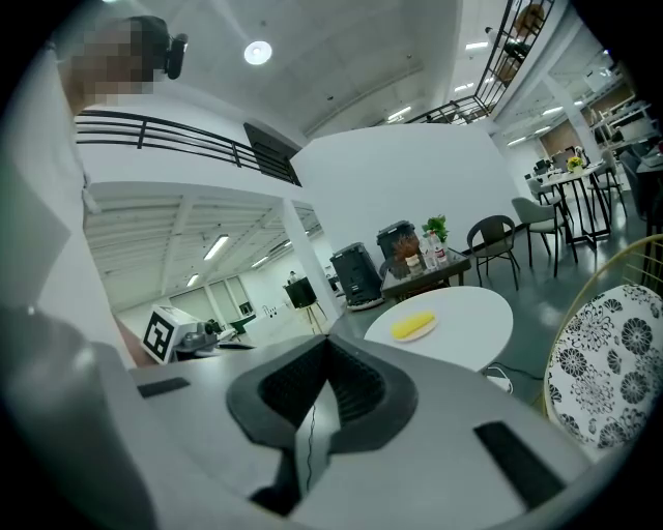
### what's the real distance the spot at pixel (454,176) to the spot at pixel (298,326)
In meters, please.
4.71 meters

### The corn cob closer than the spot at pixel (321,299)?
Yes

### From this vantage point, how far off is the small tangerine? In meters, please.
There isn't a small tangerine in this view.

### What depth would a depth sensor at the camera report for the spot at pixel (292,257)? In meters, please.
6.02 meters

